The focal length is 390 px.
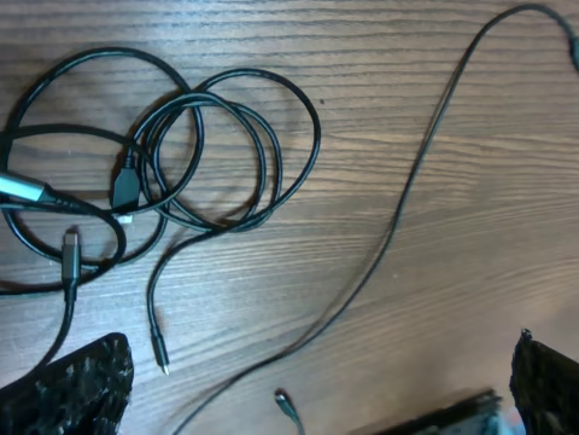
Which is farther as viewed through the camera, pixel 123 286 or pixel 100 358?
pixel 123 286

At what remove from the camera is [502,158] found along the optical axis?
0.38 m

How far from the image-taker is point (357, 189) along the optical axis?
33.1 centimetres

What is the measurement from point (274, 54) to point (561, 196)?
1.266ft

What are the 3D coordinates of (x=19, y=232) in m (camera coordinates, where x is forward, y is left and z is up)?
(0.251, 0.161, -0.009)

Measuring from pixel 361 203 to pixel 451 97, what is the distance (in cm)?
12.2

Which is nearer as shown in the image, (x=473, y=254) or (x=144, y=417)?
(x=144, y=417)

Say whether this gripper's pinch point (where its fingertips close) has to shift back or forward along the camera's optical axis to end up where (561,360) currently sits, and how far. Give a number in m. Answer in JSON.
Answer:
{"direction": "back", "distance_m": 0.021}

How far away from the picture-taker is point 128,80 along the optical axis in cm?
24.4

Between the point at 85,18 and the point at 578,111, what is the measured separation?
0.46m

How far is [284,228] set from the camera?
319 millimetres

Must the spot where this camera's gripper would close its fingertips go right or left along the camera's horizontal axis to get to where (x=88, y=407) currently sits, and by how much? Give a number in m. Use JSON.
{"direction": "left", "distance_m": 0.049}

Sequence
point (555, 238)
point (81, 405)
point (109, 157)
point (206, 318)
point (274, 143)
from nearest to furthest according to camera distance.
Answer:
point (81, 405), point (109, 157), point (274, 143), point (206, 318), point (555, 238)

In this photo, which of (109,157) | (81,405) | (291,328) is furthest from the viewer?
(291,328)

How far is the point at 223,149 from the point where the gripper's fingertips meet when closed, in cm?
20.8

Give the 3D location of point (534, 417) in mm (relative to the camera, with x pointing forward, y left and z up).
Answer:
(80, -54, -44)

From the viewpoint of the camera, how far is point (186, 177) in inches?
10.38

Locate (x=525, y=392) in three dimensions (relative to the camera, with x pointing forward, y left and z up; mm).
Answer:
(85, -54, -40)

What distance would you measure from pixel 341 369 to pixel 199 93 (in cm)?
30.5

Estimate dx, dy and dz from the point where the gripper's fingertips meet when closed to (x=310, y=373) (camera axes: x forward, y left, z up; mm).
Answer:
(298, -14, -123)

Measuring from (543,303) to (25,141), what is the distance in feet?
1.95

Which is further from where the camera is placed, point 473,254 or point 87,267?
point 473,254

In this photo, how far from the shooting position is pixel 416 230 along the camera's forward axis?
1.221 ft

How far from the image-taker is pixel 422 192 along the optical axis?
1.174ft

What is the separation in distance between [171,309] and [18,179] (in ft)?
0.49

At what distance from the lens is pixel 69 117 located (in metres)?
0.24

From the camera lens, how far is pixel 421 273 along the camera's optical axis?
39.8cm
